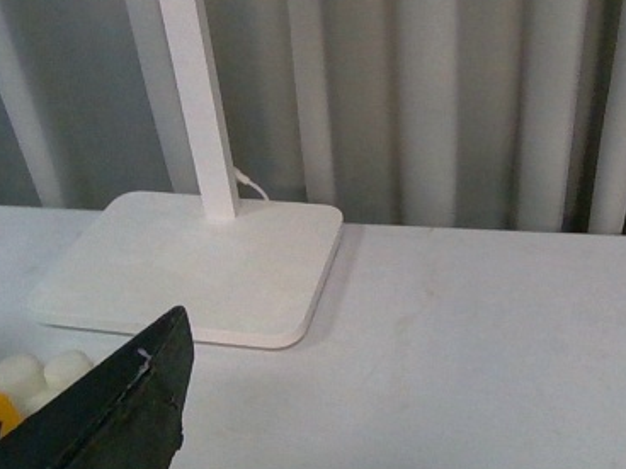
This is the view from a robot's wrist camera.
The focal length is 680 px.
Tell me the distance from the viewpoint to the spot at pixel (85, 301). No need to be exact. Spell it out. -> fifty-four centimetres
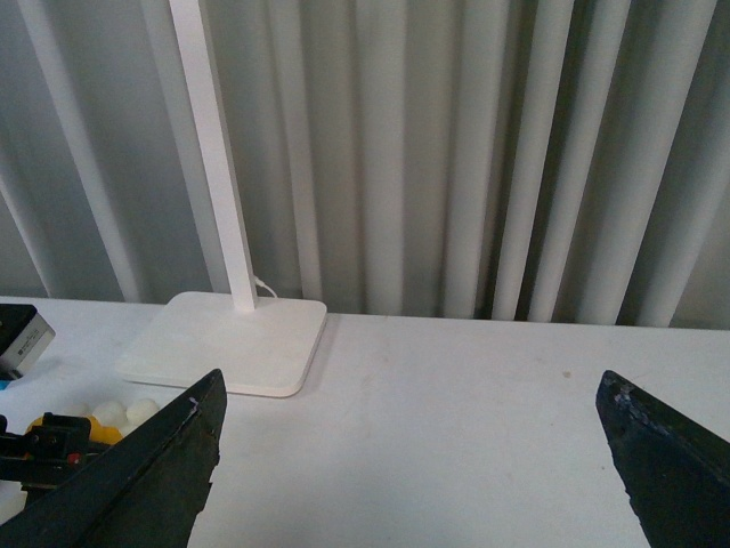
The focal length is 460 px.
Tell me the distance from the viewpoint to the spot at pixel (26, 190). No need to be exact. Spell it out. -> sixty-four centimetres
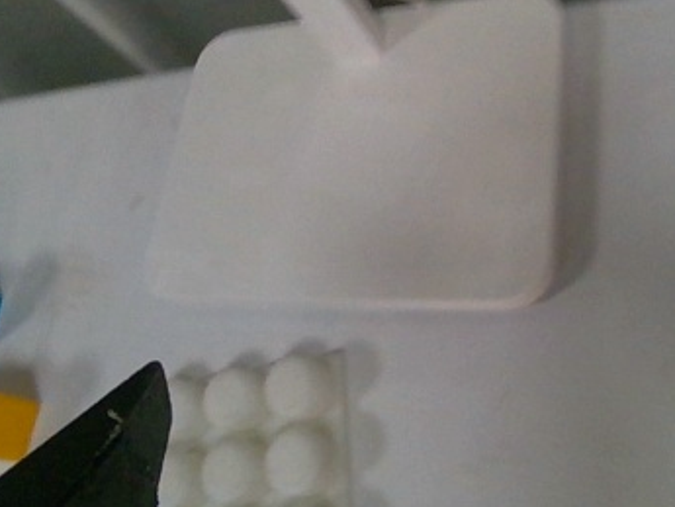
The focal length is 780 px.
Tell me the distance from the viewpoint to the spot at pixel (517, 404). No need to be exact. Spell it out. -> thirty-three centimetres
